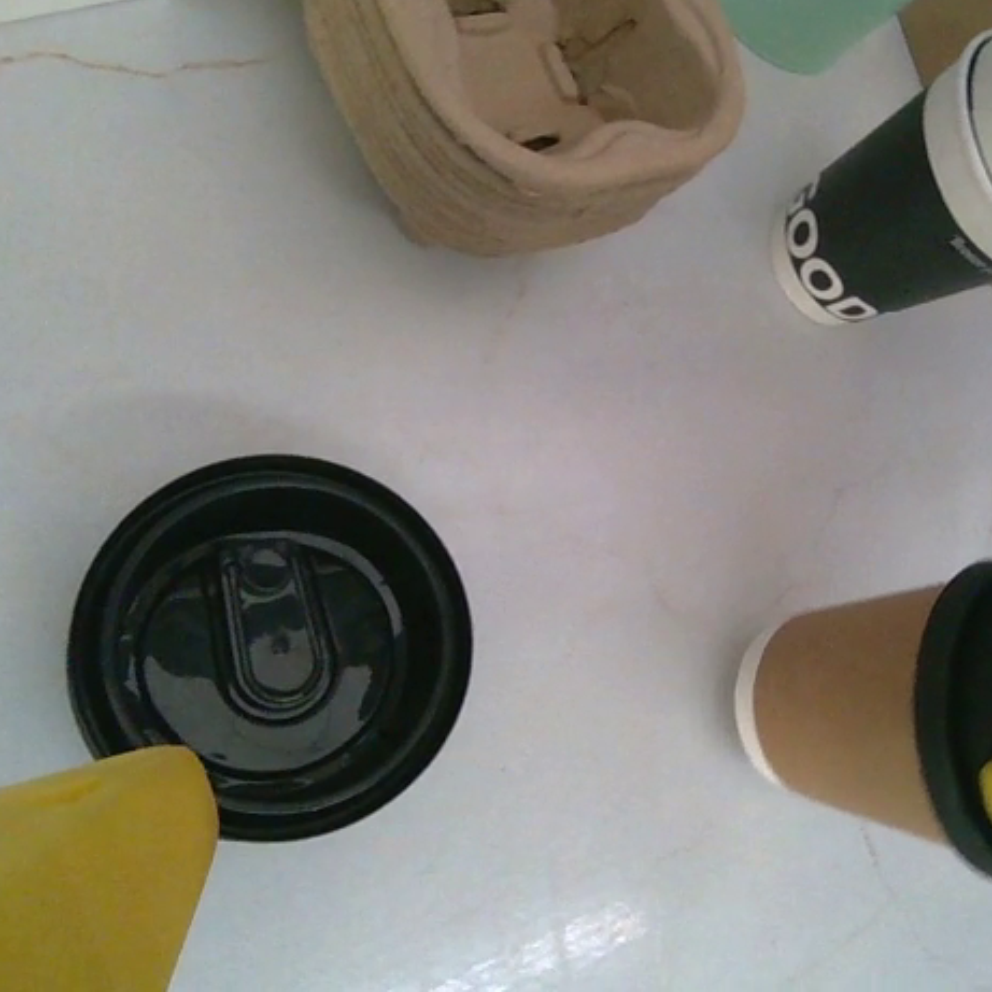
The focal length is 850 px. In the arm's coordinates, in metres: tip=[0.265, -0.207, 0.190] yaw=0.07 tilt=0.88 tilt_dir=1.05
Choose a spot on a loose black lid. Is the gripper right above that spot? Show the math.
Loose black lid: pixel (270, 644)
Spot straight below the gripper: (313, 735)
Gap right in the picture ≈ -0.011 m
Gap up in the picture ≈ 0.022 m
Picture right, in the arm's axes = (cos(yaw), sin(yaw)) = (cos(0.07), sin(0.07)) = (0.998, 0.070)
Picture up, in the arm's axes = (-sin(yaw), cos(yaw)) = (-0.070, 0.998)
Move = gap right * picture right + gap up * picture up = -0.011 * (0.998, 0.070) + 0.022 * (-0.070, 0.998) = (-0.013, 0.021) m
New position = tip + move = (0.265, -0.207) + (-0.013, 0.021) = (0.252, -0.186) m
Distance to move = sqrt((-0.013)^2 + 0.021^2) = 0.025 m
Lined up (within 0.02 m)? 0.025 >= 0.02, so no
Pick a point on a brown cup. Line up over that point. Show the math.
Brown cup: pixel (844, 713)
Spot straight below the gripper: (313, 735)
Gap right in the picture ≈ 0.142 m
Gap up in the picture ≈ 0.002 m
Picture right, in the arm's axes = (cos(yaw), sin(yaw)) = (cos(0.07), sin(0.07)) = (0.998, 0.070)
Picture up, in the arm's axes = (-sin(yaw), cos(yaw)) = (-0.070, 0.998)
Move = gap right * picture right + gap up * picture up = 0.142 * (0.998, 0.070) + 0.002 * (-0.070, 0.998) = (0.142, 0.012) m
New position = tip + move = (0.265, -0.207) + (0.142, 0.012) = (0.407, -0.195) m
Distance to move = sqrt(0.142^2 + 0.012^2) = 0.143 m
Lined up to begin with (within 0.02 m)? 0.143 >= 0.02, so no
